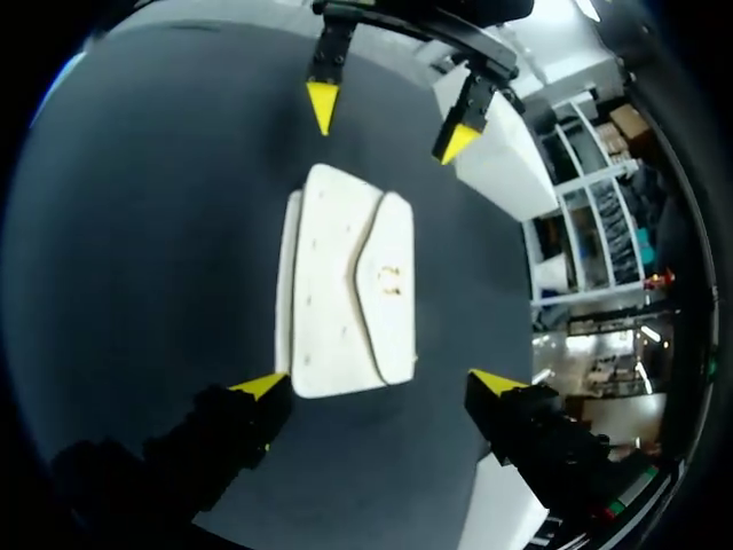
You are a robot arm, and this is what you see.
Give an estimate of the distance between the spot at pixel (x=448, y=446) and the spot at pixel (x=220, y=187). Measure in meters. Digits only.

0.473

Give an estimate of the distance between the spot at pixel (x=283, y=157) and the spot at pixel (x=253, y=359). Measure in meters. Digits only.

0.225

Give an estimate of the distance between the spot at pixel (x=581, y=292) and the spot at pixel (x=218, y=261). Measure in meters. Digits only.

2.531

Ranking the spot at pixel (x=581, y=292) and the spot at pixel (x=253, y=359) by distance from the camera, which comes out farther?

spot at pixel (x=581, y=292)

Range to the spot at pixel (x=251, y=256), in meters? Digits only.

0.212

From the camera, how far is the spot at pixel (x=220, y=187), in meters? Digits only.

0.198

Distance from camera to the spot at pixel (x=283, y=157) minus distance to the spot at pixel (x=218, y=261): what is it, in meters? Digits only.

0.053

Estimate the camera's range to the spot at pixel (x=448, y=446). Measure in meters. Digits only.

0.323

